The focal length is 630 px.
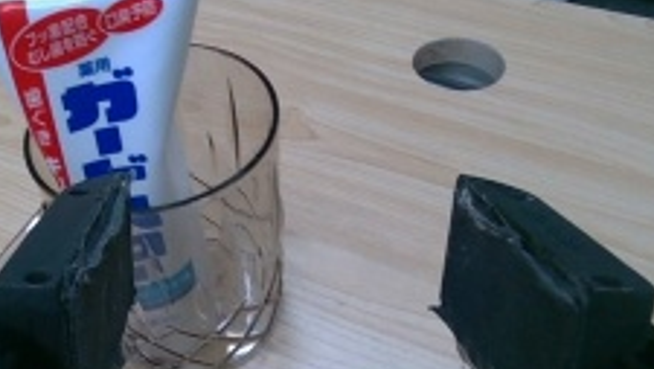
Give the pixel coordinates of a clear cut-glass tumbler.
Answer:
[210,245]

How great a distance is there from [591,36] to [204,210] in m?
0.30

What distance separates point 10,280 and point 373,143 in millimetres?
264

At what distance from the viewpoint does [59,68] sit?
0.15m

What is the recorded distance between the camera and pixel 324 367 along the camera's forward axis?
0.782 feet

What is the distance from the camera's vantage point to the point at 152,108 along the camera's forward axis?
153 mm

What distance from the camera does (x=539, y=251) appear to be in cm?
8.5

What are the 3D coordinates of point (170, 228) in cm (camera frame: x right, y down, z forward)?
(-4.2, 1.2, 16.5)

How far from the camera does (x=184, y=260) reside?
179 millimetres

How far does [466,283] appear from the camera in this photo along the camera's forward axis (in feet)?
0.33

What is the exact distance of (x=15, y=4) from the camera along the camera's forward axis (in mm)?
136

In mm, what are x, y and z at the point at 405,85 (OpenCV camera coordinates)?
(41, -53, 354)

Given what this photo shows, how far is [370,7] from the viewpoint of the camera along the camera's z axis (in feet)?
1.34

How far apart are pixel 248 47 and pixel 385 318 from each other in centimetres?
19.8

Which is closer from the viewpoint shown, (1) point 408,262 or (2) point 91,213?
(2) point 91,213

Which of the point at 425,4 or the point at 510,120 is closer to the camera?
the point at 510,120

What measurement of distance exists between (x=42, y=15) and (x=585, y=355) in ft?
0.42

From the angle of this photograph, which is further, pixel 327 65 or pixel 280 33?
pixel 280 33
